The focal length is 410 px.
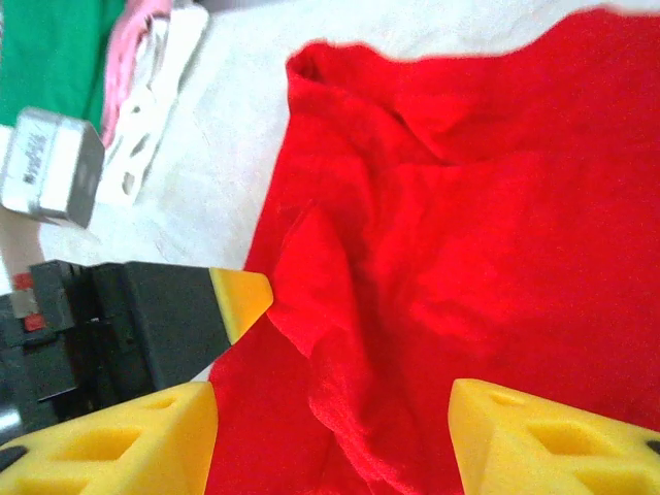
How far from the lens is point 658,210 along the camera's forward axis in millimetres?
145

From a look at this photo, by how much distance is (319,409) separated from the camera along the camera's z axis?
0.196m

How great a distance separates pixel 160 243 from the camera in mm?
342

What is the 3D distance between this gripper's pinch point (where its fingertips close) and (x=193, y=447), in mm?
31

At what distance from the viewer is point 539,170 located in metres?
0.167

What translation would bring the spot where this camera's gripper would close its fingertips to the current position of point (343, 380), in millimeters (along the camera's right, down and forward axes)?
(7, 24, 91)

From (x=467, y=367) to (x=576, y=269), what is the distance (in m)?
0.061

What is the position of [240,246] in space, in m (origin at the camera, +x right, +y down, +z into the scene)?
(-0.059, -0.001, 0.282)

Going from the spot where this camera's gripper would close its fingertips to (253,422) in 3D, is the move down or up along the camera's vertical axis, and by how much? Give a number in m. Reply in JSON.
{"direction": "down", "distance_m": 0.069}

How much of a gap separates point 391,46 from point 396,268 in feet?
0.432

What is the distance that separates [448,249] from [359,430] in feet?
0.298

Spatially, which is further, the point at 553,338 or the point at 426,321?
the point at 426,321

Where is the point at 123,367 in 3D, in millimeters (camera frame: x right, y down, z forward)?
(-81, 48, 162)

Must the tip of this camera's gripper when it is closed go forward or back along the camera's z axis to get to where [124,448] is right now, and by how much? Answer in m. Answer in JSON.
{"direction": "back", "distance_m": 0.022}

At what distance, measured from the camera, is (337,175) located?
0.228 m

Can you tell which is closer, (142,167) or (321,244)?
(321,244)

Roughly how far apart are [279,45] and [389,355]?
0.230m

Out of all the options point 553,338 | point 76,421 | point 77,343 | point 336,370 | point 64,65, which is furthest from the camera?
point 64,65

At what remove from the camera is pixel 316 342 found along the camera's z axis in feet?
0.653

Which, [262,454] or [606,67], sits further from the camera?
[262,454]

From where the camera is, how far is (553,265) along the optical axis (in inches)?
6.42

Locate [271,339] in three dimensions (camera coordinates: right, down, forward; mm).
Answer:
(-32, 55, 246)

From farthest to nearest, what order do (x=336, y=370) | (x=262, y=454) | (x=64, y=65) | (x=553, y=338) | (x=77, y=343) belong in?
(x=64, y=65) > (x=262, y=454) > (x=336, y=370) > (x=553, y=338) > (x=77, y=343)

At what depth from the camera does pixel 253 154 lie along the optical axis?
0.291 metres

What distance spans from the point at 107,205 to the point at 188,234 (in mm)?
145

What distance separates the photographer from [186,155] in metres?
0.340

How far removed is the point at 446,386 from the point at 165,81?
12.93 inches
